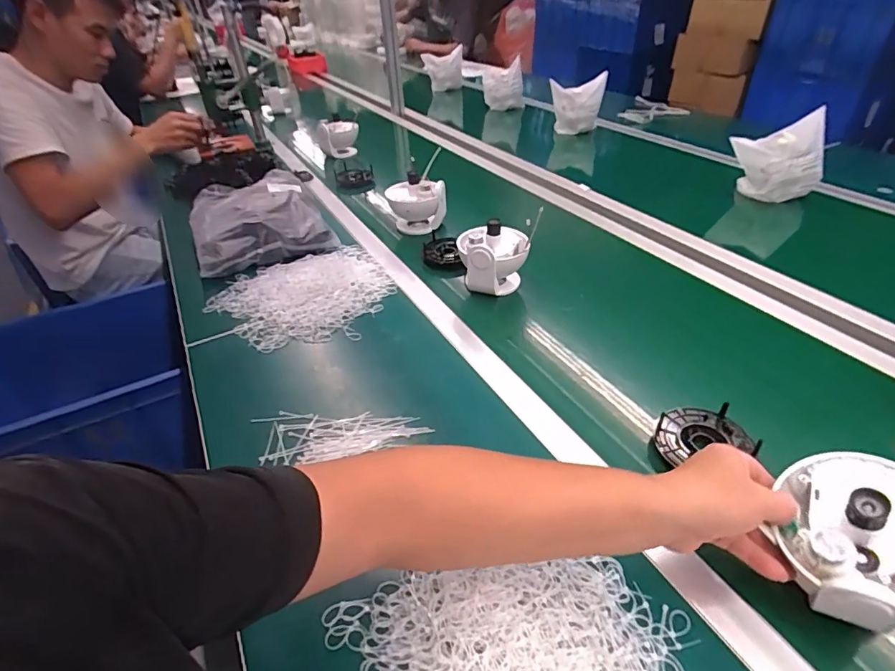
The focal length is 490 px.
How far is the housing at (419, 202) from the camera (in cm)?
104.3
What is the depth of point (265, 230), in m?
0.990
